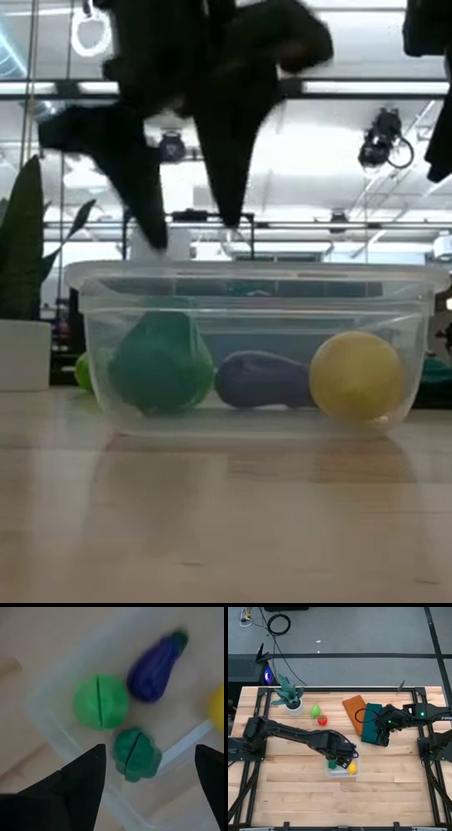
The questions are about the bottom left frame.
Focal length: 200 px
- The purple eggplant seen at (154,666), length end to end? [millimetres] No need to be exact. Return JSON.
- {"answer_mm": 65}
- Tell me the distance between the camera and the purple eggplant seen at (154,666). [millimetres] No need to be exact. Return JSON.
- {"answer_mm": 168}
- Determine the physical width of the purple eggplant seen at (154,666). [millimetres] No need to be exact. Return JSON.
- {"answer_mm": 29}
